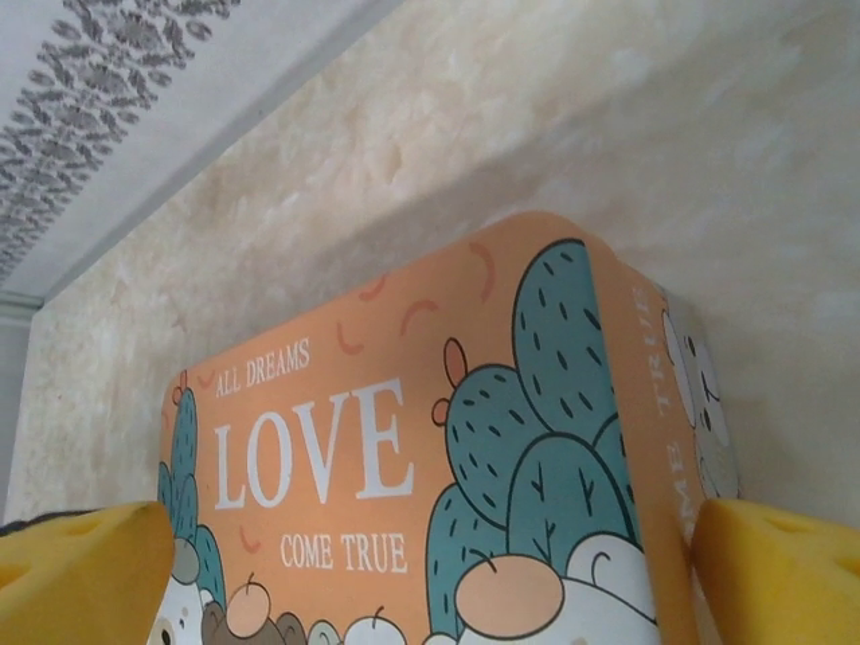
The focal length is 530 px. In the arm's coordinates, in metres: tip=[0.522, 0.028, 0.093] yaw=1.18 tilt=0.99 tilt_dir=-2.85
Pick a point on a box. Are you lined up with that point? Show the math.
Box: at (473, 450)
Going straight down, the gripper lands at: (453, 525)
Offset right in the image ≈ 0.005 m
Offset up in the image ≈ 0.014 m
Image right, in the arm's axes = (cos(yaw), sin(yaw)) = (cos(1.18), sin(1.18)) = (0.381, 0.925)
Image up, in the arm's axes = (-sin(yaw), cos(yaw)) = (-0.925, 0.381)
Move = offset right * image right + offset up * image up = 0.005 * (0.381, 0.925) + 0.014 * (-0.925, 0.381) = (-0.011, 0.010) m
New position = tip + move = (0.522, 0.028) + (-0.011, 0.010) = (0.511, 0.038) m
Length of the move = sqrt((-0.011)^2 + 0.010^2) = 0.015 m
Lined up (within 0.02 m)? 0.015 < 0.02, so yes
